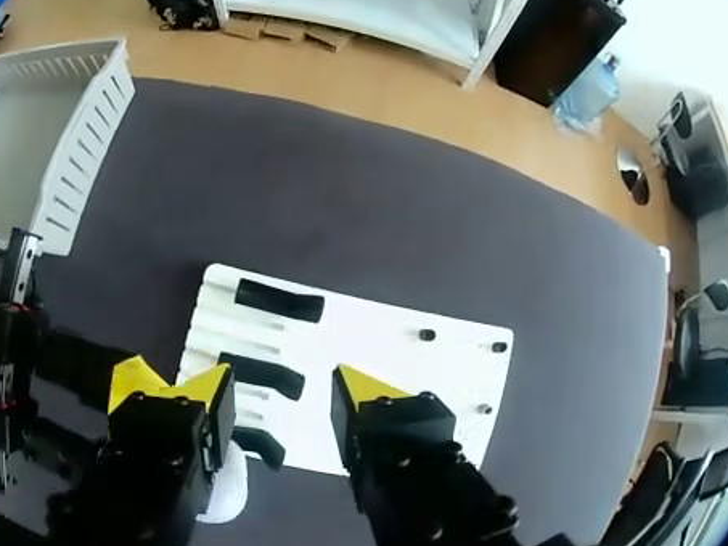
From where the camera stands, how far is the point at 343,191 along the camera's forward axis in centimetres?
30.9

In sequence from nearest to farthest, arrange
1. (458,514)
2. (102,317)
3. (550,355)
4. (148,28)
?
1. (458,514)
2. (102,317)
3. (550,355)
4. (148,28)

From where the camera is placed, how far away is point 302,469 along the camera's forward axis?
0.260 m

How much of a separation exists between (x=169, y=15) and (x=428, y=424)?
1.678 m

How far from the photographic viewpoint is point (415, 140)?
13.20 inches

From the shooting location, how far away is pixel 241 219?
285 millimetres

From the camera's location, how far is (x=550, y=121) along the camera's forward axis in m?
1.377

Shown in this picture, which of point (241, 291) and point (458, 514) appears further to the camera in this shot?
point (241, 291)

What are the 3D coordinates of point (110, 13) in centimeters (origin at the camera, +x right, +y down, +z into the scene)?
(-129.1, -142.2, 103.5)

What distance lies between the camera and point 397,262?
0.307 m

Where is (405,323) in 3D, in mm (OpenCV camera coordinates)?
(37, 44, 294)

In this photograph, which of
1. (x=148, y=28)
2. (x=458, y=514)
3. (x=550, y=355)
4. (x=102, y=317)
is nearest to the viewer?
(x=458, y=514)

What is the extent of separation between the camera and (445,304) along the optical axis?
0.310m

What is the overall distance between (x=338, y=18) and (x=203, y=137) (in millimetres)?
1161

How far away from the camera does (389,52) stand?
1.248m

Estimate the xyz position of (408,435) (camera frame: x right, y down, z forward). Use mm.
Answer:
(13, 42, 80)

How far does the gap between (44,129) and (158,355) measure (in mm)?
324

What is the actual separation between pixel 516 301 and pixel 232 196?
0.298 meters

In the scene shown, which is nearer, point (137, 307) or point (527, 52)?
point (137, 307)

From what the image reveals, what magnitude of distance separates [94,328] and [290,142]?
0.864 feet

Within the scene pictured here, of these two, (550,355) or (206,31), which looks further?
(206,31)

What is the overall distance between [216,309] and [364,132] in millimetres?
222

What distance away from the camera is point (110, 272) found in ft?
0.820
